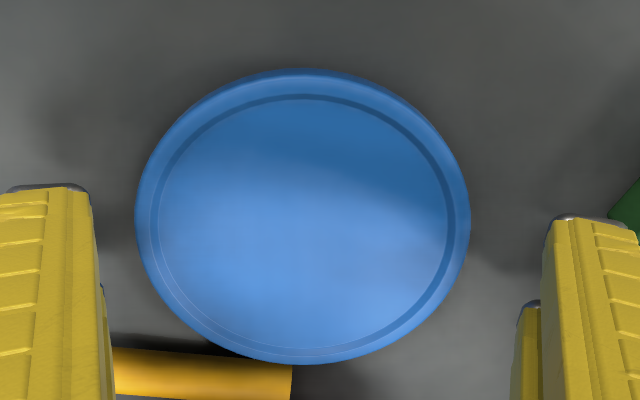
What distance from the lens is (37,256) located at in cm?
9.9

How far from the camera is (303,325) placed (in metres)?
0.17

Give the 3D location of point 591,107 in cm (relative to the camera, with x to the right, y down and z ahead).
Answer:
(8.0, -2.7, 14.7)

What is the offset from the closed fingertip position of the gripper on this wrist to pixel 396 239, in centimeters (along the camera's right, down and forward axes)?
(2.4, -0.6, 1.2)

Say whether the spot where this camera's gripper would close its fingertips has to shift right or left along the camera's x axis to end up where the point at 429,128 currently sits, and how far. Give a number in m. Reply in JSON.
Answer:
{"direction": "right", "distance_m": 0.031}

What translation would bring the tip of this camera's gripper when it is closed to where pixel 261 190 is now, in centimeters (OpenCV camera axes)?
(-1.7, -2.1, 0.4)

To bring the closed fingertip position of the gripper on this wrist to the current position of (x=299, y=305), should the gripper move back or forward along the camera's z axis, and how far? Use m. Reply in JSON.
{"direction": "forward", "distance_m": 0.024}

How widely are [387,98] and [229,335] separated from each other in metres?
0.10

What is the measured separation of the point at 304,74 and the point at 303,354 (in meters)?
0.10

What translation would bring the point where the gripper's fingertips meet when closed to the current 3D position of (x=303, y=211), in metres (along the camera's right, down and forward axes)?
(-0.005, -0.015, 0.007)

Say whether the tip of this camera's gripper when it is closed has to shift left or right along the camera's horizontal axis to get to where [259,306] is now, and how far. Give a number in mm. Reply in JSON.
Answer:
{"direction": "left", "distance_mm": 20}

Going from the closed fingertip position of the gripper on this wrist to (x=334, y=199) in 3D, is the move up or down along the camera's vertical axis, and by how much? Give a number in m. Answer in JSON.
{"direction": "up", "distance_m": 0.018}

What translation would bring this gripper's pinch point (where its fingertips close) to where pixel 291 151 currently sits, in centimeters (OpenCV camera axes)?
(-0.8, -3.2, -0.2)

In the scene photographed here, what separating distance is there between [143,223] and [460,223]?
97 millimetres

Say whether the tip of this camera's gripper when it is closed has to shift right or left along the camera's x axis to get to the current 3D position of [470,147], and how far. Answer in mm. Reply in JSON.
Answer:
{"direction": "right", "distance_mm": 46}

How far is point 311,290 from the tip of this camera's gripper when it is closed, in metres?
0.02

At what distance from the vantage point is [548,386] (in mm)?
93

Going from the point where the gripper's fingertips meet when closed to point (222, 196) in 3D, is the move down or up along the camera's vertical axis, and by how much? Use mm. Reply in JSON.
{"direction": "up", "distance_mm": 19}

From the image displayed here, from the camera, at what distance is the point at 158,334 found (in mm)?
184

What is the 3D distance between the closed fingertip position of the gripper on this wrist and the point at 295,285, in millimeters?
24
